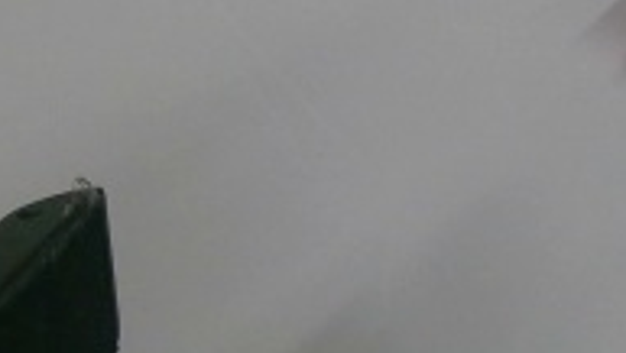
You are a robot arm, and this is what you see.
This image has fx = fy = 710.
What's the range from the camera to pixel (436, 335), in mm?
About 148 mm from the camera.
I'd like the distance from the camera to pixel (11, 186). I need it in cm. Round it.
17 cm.
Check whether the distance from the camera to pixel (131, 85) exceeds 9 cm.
Yes
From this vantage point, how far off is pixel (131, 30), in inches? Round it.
It's about 8 in away.
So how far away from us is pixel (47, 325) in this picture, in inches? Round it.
It's roughly 3 in from the lens.
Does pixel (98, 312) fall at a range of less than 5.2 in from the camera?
Yes
